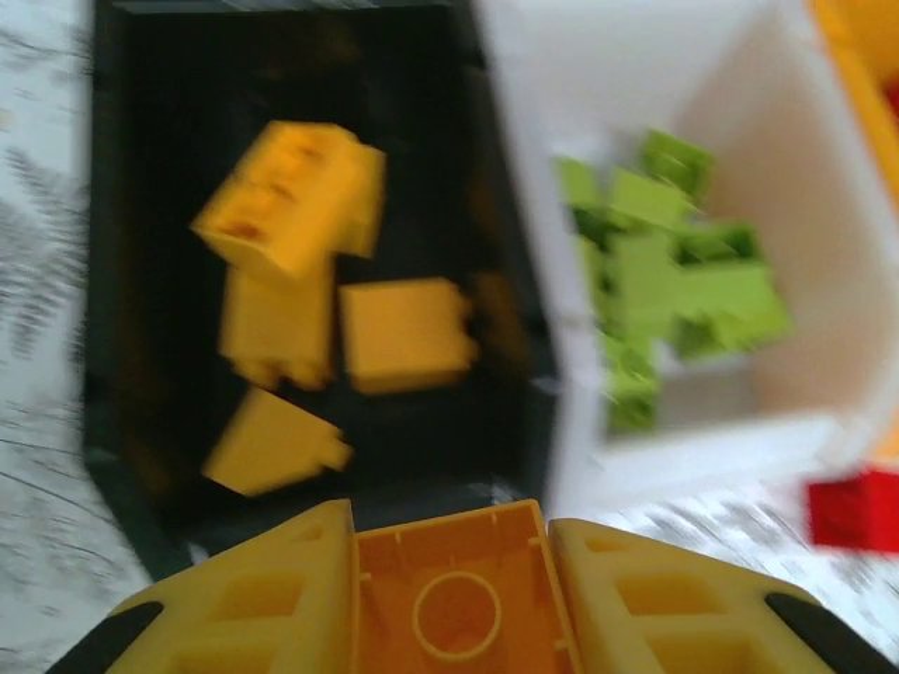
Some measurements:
Printing this photo line by line beginning at the top, would the green lego at 676,162 start printing later than the orange-yellow lego at 408,343?
=> No
To guide a person at the camera from the green lego at 676,162 to the red lego at 853,513, do I say go right or left?
=> Right
To set a block down between the red lego at 853,513 and the green lego at 676,162 in the image, which side of the green lego at 676,162 should it go on, right or left?
=> Right
If this image were projected onto a see-through screen, is the black container at 191,76 on the right or left for viewers behind the screen?
=> Right
Say the black container at 191,76 is blown leftward. Does it drift toward the edge or the middle of the image?
=> The edge
